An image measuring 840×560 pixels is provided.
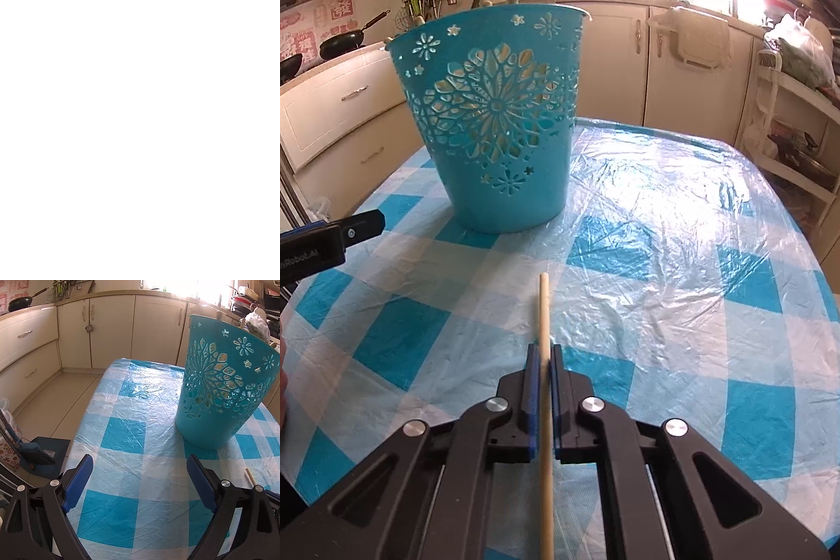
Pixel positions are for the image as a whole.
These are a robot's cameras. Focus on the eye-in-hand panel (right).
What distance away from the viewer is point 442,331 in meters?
0.145

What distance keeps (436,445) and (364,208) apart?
0.962 feet

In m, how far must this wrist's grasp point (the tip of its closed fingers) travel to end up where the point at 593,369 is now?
0.024

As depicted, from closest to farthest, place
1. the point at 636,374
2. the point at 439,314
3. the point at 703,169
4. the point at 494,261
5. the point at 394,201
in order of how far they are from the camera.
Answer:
the point at 636,374 → the point at 439,314 → the point at 494,261 → the point at 394,201 → the point at 703,169

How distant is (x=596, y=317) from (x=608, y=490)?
10.9 cm

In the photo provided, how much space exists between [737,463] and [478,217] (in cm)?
22.6

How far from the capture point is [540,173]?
0.546ft

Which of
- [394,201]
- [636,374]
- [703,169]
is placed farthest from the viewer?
[703,169]

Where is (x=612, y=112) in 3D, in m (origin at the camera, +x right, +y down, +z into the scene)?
(0.215, -0.654, 0.870)

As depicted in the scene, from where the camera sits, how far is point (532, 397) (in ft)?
0.263

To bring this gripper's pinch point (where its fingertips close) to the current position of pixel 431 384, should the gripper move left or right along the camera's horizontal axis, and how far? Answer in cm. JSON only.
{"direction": "left", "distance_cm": 6.2}

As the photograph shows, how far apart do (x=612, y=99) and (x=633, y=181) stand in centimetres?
84.1

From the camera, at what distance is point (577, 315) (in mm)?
150

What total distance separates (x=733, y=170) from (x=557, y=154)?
253 millimetres

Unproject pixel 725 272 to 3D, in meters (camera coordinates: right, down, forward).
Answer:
(0.122, -0.006, 0.167)

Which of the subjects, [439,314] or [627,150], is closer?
[439,314]

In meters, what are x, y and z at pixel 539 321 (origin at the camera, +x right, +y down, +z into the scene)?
(-0.011, 0.022, 0.142)

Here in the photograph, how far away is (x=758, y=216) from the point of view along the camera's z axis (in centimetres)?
20.9

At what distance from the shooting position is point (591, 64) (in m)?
0.737

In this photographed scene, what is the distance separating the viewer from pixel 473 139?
5.23 inches

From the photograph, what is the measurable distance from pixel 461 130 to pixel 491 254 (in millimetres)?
89

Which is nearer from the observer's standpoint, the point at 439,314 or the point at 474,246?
the point at 439,314

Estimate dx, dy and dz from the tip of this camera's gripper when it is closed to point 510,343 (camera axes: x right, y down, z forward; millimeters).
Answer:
(-20, -6, 12)

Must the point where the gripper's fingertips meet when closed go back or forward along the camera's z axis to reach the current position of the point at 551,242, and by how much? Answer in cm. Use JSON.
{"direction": "forward", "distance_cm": 6.2}

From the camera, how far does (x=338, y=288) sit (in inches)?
6.54

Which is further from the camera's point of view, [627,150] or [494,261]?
[627,150]

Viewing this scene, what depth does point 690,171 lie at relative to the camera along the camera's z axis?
25.9 centimetres
